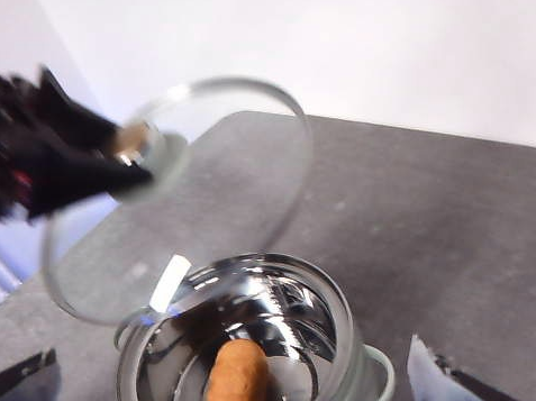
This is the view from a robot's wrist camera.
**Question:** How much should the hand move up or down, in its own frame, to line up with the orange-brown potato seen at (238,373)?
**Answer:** Down: 20.6cm.

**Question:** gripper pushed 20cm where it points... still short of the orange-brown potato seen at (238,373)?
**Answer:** Yep.

